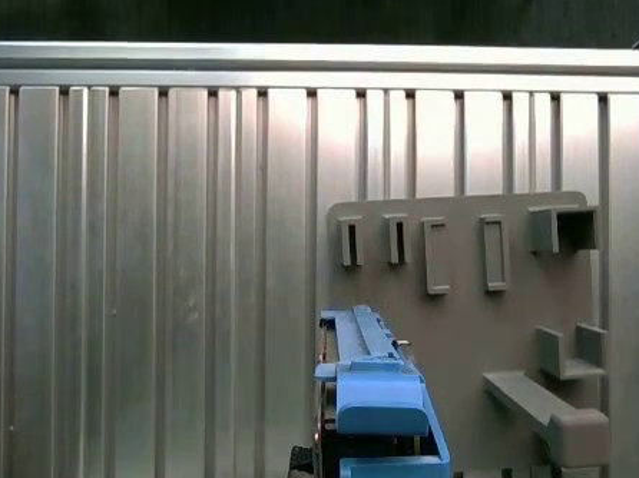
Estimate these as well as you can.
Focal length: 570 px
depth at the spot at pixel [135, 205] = 45 cm.
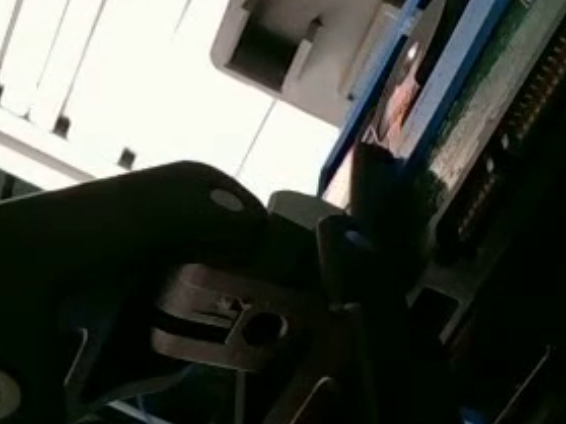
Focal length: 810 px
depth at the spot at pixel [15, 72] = 47 cm.
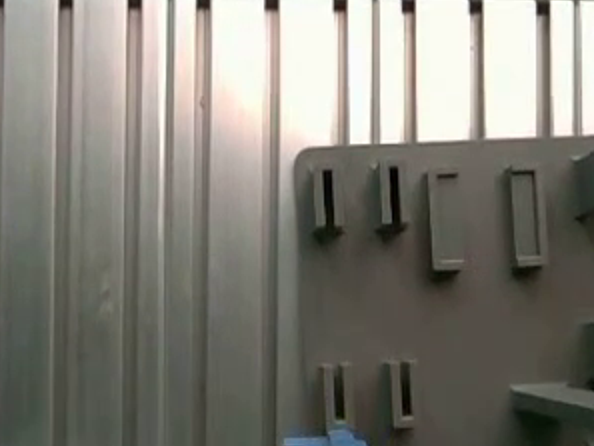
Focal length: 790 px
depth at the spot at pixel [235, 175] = 46 cm.
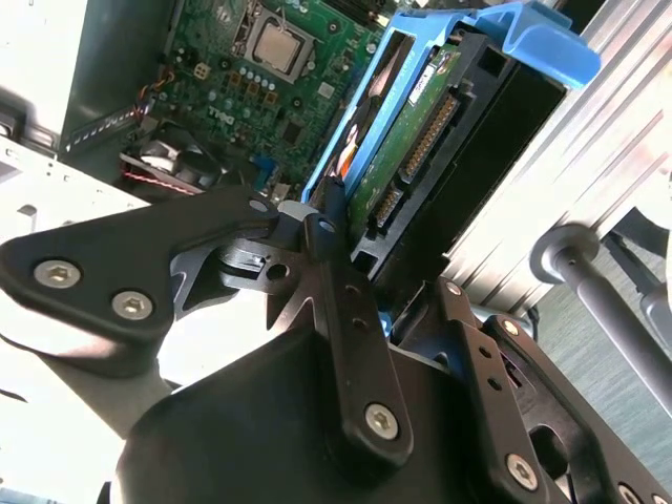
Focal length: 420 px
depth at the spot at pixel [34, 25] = 25 cm.
